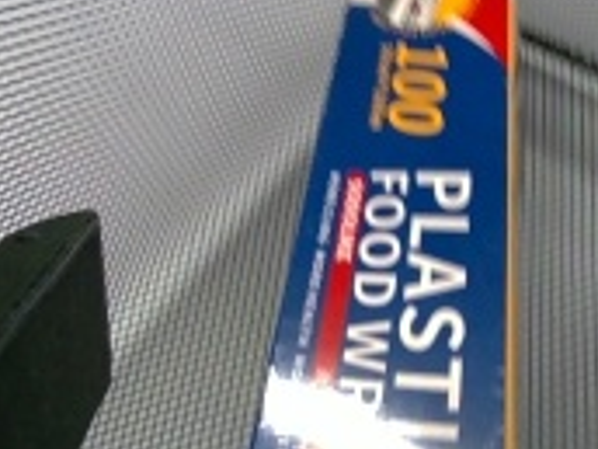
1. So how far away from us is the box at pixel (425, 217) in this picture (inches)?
7.1 in
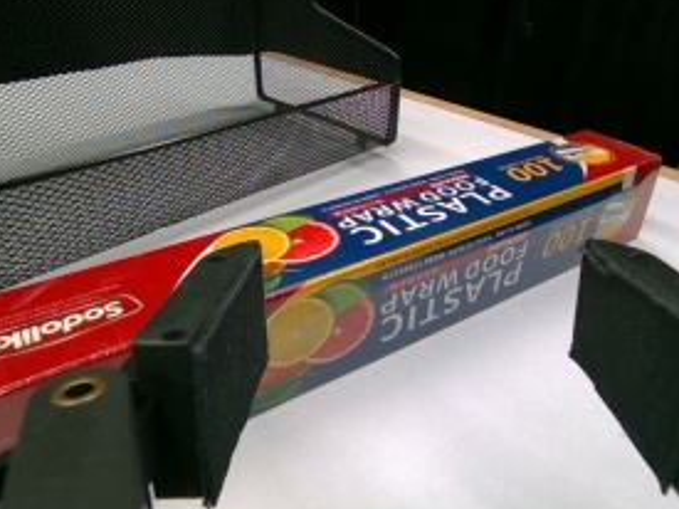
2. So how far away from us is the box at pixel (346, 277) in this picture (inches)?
8.0 in
